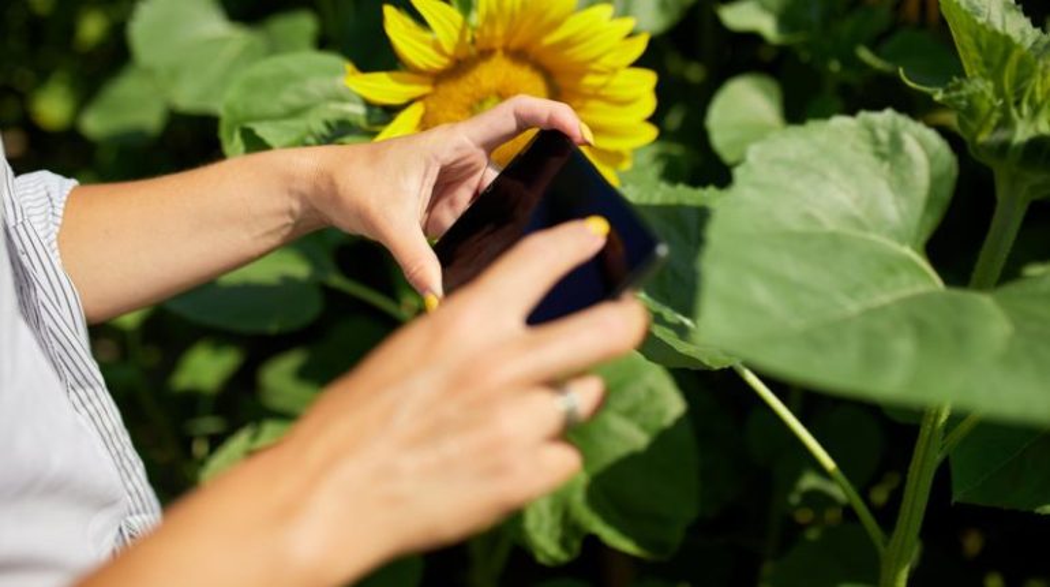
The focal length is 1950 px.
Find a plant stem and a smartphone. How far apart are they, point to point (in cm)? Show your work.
Plant stem: pixel (937, 418), depth ≈ 107.7 cm
Smartphone: pixel (547, 206), depth ≈ 101.6 cm
Gap across the image ≈ 24.4 cm
Depth gap = 107.7 - 101.6 = 6.1 cm
Total distance = √(gap across the image² + depth gap²) = √(24.4² + 6.1²) = 25.2 cm
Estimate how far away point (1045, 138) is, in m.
1.003
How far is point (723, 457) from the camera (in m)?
1.562
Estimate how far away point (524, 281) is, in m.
0.851
